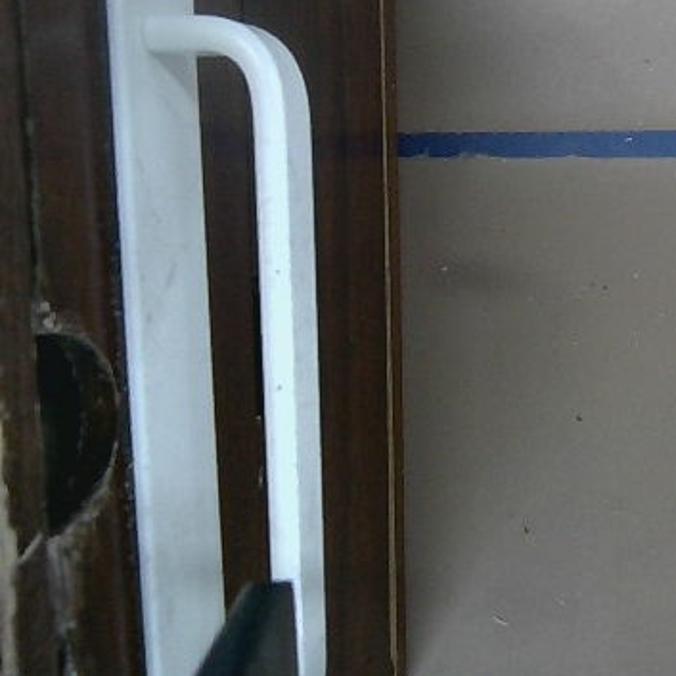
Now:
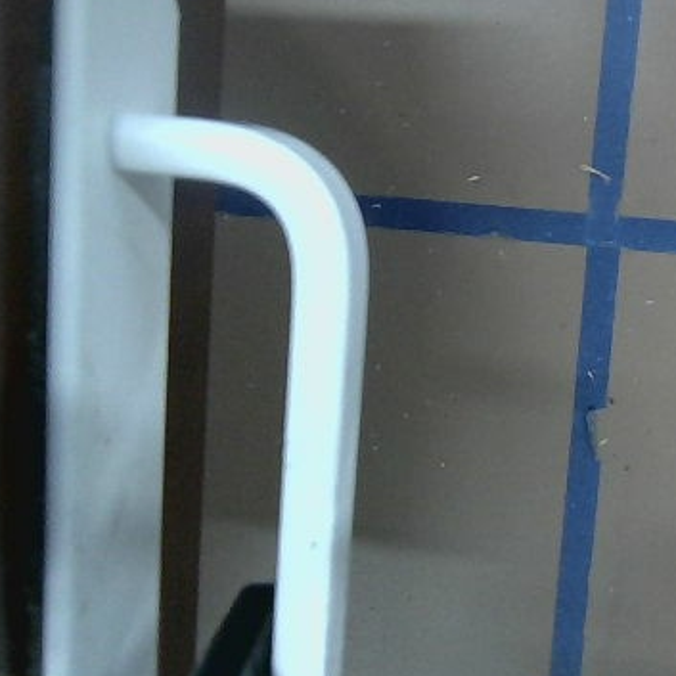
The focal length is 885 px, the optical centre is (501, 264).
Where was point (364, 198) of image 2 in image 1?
[619, 133]
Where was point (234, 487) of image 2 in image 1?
[518, 386]
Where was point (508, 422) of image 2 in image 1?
out of view
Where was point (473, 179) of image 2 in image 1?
out of view
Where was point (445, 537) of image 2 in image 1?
out of view
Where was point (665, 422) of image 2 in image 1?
out of view
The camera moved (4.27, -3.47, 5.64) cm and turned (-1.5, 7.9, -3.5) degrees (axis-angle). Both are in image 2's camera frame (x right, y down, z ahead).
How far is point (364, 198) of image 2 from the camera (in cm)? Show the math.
Same point in image 1: (619, 133)
Lens distortion: small
Without the rotation = (619, 133) rotated by (1.5, -7.9, 3.5) degrees = (505, 114)
Disparity in x = 505 - 364 = 141 px
Pixels from centre = 505 - 501 = 4 px
Depth = (focal length · move right - pixels from centre · move ahead) / disparity = (885 · 4.27 - 4 · 5.64) / 141 = (3778.95 - 22.56) / 141 = 3756.39 / 141 = 26.6 cm
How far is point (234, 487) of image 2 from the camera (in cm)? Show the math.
Same point in image 1: (518, 386)
Lens distortion: small
Without the rotation = (518, 386) rotated by (1.5, -7.9, 3.5) degrees = (389, 360)
Disparity in x = 389 - 234 = 155 px
Pixels from centre = 389 - 501 = -112 px
Depth = (focal length · move right - pixels from centre · move ahead) / disparity = (885 · 4.27 - (-112) · 5.64) / 155 = (3778.95 - (-631.68)) / 155 = 4410.63 / 155 = 28.5 cm
